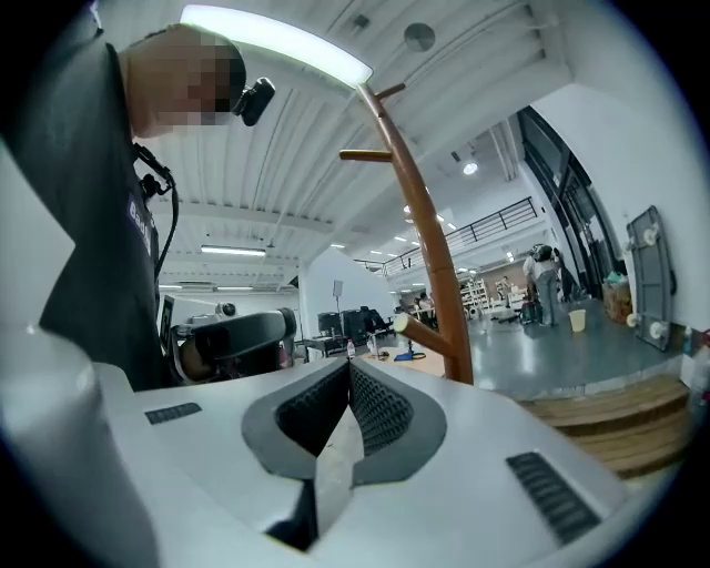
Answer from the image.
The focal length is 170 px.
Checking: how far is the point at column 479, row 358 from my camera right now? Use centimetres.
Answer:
approximately 191.9 centimetres
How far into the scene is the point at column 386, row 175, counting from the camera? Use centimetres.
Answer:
approximately 189.3 centimetres
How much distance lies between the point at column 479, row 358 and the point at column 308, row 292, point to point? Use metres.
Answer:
approximately 3.915 metres
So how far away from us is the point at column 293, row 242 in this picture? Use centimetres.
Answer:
approximately 353.9 centimetres
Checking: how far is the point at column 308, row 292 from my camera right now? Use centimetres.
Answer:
approximately 435.3 centimetres
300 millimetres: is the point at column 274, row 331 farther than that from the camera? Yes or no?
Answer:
no
